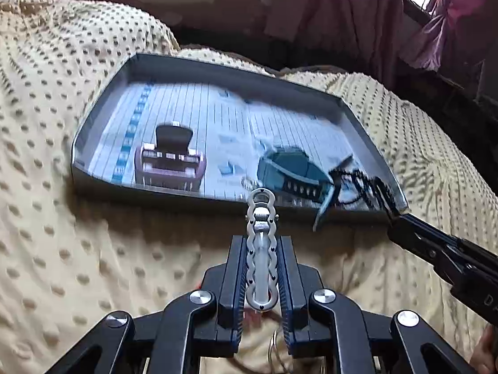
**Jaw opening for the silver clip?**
13mm

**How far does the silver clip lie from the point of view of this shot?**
115mm

